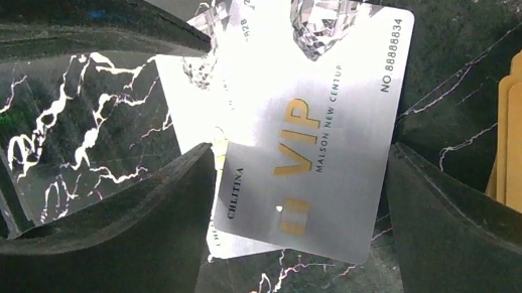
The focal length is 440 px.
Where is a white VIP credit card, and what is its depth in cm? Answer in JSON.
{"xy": [311, 60], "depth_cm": 14.8}
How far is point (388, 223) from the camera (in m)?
0.156
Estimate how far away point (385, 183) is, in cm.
15.2
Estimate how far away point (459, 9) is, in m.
0.137
